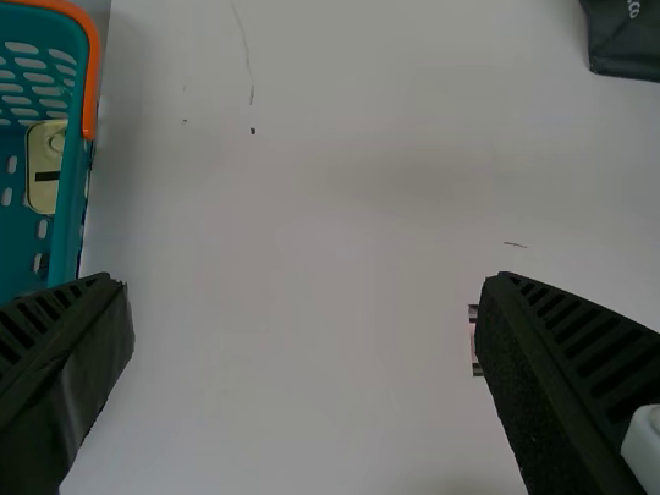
Checking: how far is the surface at [318, 411] from my camera right now? Use cm.
Answer:
37.1 cm
Checking: how far is the surface at [655, 314] from my camera right now? Use cm.
Answer:
44.1 cm
Checking: how far is the surface at [203, 479] from my camera right now? Use cm.
Answer:
34.5 cm
Checking: how far is the surface at [544, 122] from my camera right now? Use cm.
Answer:
47.6 cm
Checking: how far is the surface at [456, 77] from my camera right now? Use cm.
Answer:
47.2 cm
Checking: how far is the surface at [416, 83] from my camera right now? Use cm.
Answer:
46.2 cm
Where along the depth axis is the surface at [193, 9], counting from the camera? Use cm.
Answer:
44.2 cm
